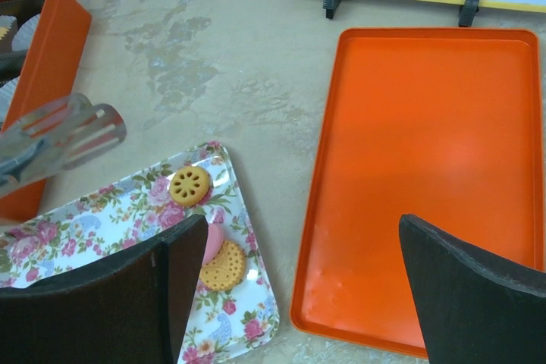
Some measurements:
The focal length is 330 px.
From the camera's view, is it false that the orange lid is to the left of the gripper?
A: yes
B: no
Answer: A
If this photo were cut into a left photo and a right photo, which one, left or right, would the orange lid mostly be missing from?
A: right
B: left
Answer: B
